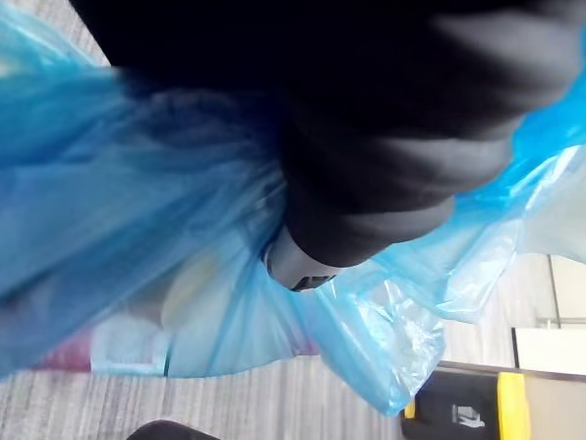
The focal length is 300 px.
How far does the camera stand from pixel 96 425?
0.53 metres

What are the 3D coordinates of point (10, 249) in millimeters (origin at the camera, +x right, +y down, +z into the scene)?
(-115, 12, 121)

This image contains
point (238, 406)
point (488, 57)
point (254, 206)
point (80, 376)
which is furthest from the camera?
point (238, 406)

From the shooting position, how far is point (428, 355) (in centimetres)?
13.9

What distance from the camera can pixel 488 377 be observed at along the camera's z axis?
1.08 metres

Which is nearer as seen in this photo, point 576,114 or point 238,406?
point 576,114

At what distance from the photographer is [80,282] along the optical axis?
12.7 centimetres

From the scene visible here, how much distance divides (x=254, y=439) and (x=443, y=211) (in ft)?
3.02

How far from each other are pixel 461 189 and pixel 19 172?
14.9cm

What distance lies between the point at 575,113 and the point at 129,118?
0.652 feet

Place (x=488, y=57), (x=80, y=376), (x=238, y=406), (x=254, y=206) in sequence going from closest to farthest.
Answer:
(x=488, y=57) < (x=254, y=206) < (x=80, y=376) < (x=238, y=406)

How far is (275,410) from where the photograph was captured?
824 mm

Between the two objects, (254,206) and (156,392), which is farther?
(156,392)

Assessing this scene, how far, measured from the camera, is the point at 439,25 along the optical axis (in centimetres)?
4.1

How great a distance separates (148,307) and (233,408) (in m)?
0.76

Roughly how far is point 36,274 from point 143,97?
0.09m

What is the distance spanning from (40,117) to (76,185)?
27 mm

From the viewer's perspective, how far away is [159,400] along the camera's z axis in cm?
62.1

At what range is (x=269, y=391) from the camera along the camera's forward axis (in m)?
0.82

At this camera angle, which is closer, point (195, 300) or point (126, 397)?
point (195, 300)

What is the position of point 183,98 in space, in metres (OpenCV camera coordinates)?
(-0.036, -0.039, 0.099)

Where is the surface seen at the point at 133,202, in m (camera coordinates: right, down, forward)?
(-0.062, -0.007, 0.116)

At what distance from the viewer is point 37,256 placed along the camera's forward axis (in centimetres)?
12.3
